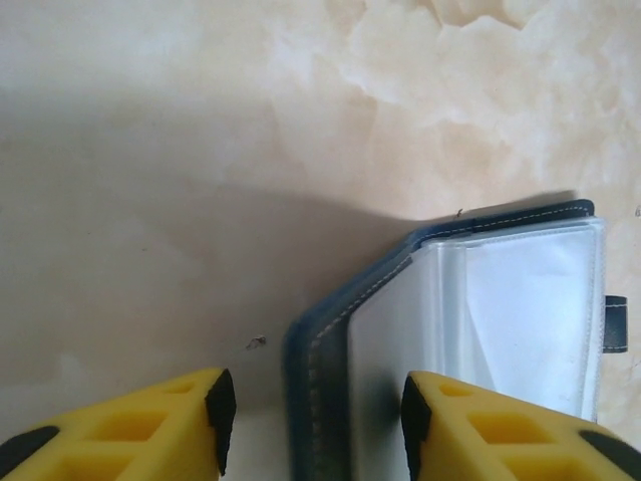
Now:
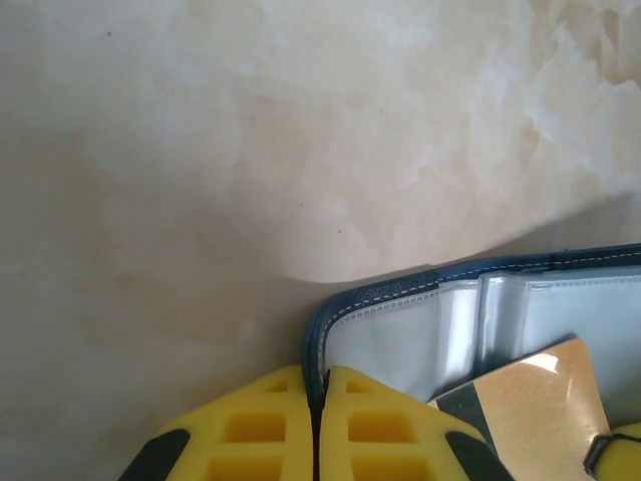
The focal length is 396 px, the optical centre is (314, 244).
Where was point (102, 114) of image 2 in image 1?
out of view
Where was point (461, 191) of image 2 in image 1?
[288, 179]
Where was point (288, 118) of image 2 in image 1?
[43, 155]
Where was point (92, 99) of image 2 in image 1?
out of view
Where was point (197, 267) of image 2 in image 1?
out of view
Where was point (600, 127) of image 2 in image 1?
[459, 73]
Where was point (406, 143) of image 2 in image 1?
[198, 146]
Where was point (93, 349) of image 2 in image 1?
out of view
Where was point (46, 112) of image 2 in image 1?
out of view
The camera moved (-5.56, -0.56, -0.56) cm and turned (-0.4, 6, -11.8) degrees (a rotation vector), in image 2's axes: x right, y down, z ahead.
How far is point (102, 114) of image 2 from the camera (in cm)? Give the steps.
In image 1: out of view, so can't triangulate
Estimated depth ≈ 6.7 cm
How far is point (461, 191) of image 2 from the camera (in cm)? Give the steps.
In image 1: (288, 179)
Lens distortion: small
With the camera's turn undone = (288, 179) rotated by (0.4, -6, 11.8) degrees = (261, 167)
Disparity in x = 261 - 461 = -200 px
Pixels from centre = 261 - 314 = -53 px
Depth = (focal length * move right - pixels from centre * move ahead) / disparity = (396 * (-5.56) - (-53) * (-0.56)) / (-200) = (-2201.76 - 29.68) / (-200) = -2231.44 / (-200) = 11.2 cm
